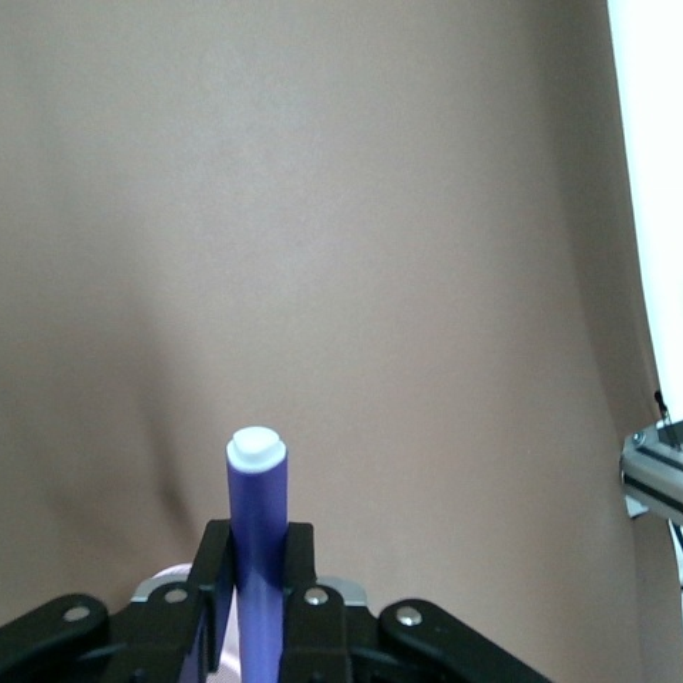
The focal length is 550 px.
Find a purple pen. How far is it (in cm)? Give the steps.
Pixel: (255, 451)
Edges: (236, 554), (283, 554)
Size in pixels = 283 − 236 = 47 px
Physical size ≈ 1.2 cm
Depth = focal length × physical size / size in pixels = 550 × 1.2 / 47 = 14.0 cm
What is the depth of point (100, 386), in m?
0.372
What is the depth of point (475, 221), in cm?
39.8
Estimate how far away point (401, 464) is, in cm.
42.0
